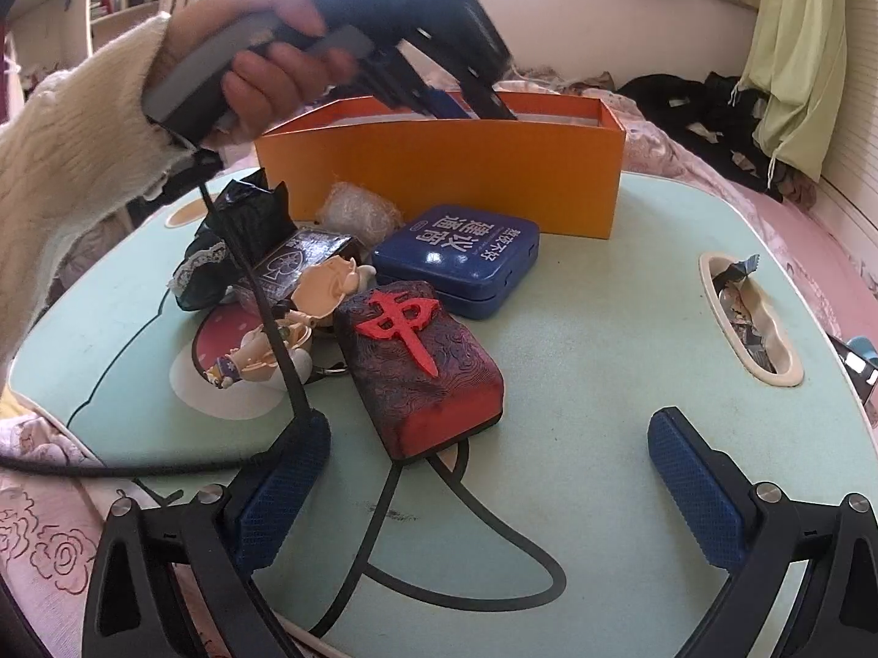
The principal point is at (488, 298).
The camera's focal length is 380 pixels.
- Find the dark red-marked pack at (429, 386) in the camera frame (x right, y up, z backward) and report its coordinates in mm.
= [-17, -20, -100]
